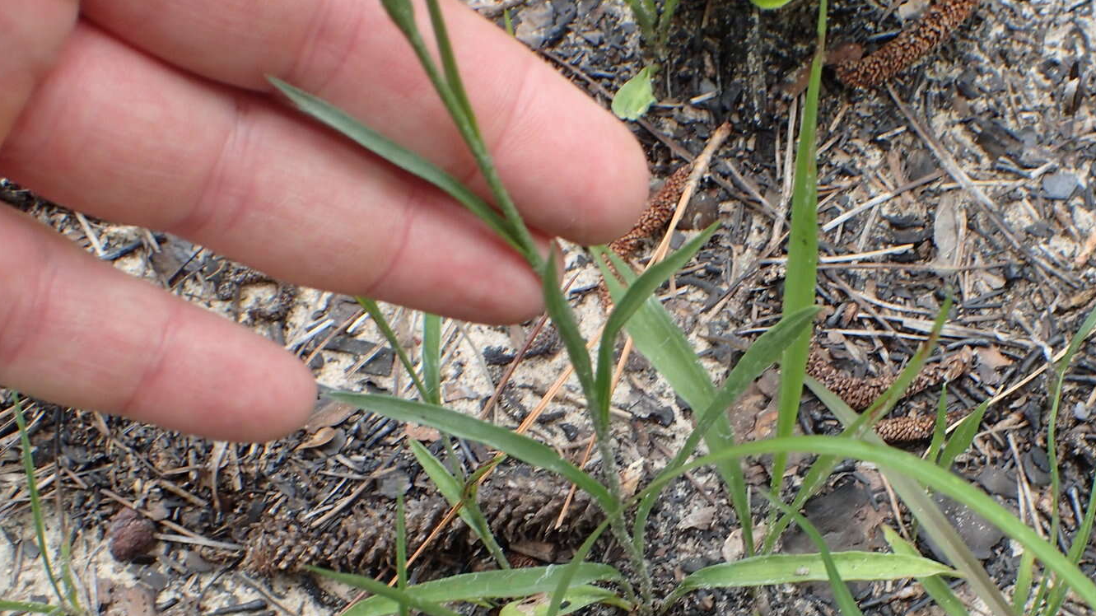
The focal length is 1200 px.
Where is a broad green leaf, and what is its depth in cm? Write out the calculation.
Pixel: (805, 569)
Endpoints: (667, 596), (947, 566)
Apparent span = sqrt((947 - 667)^2 + (596 - 566)^2) = 282 px
Physical span ≈ 5.0 cm
Distance = focal length * physical span / apparent span = 1200 * 5.0 / 282 = 21.3 cm
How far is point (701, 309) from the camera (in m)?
0.262
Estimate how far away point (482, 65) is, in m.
0.208
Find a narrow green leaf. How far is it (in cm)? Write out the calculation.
Pixel: (483, 436)
Endpoints: (331, 392), (617, 503)
Apparent span = sqrt((617 - 331)^2 + (503 - 392)^2) = 307 px
Physical span ≈ 5.0 cm
Distance = focal length * physical span / apparent span = 1200 * 5.0 / 307 = 19.5 cm
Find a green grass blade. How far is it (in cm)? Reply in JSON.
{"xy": [804, 247], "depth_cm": 18.9}
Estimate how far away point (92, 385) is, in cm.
21.5
